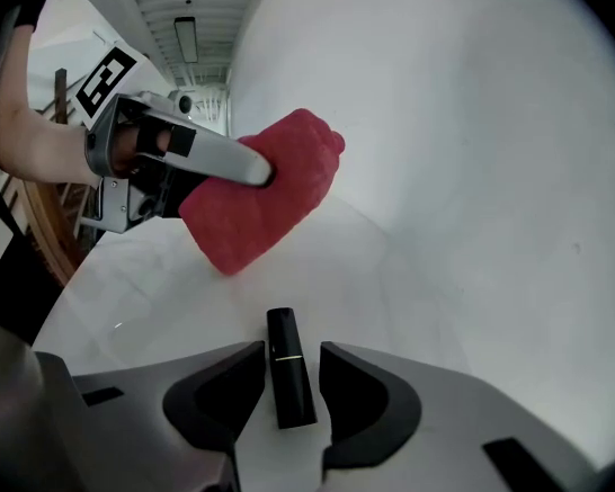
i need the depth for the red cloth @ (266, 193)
124 millimetres
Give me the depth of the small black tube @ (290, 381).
85 millimetres
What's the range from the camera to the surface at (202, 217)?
117 millimetres
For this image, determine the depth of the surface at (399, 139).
254 millimetres
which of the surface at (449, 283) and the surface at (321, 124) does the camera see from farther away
the surface at (449, 283)
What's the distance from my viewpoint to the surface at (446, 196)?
208 millimetres
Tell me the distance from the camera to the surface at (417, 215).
257 millimetres
